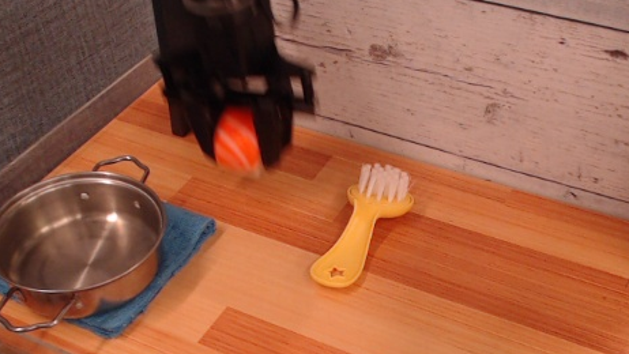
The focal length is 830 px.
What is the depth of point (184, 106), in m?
0.502
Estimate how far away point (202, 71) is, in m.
0.483
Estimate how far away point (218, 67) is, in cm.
47.7
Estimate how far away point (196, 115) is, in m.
0.503
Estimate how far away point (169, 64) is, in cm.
49.2
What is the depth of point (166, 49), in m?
0.500
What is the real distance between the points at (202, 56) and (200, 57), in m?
0.002
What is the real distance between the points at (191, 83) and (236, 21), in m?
0.061
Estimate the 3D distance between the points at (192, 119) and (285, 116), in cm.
5.9
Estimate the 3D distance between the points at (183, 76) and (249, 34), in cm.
5.4
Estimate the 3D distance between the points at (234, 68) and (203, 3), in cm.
4.3
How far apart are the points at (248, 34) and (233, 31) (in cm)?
1.4
